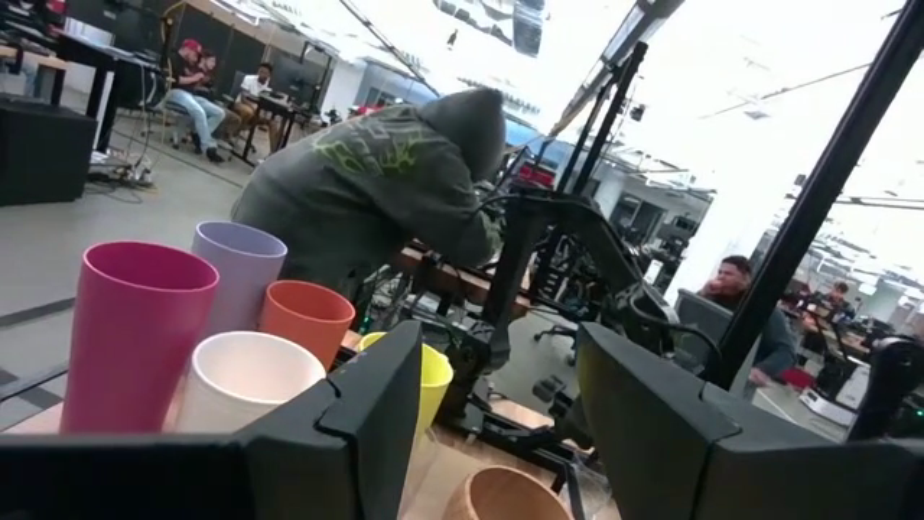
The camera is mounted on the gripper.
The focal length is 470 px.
Prompt: How much space is there between your fingertips and the lavender plastic tumbler at 246,279? Roughly is fine. Write numbers in words.
Response: Thirty-five centimetres

Prompt: If the gripper moves 20 centimetres in the direction it points, is it still short of the orange tumbler at 286,317, or not?
Response: Yes

Prompt: Do I correct left or right to get aligned with the orange tumbler at 286,317?
Response: Left

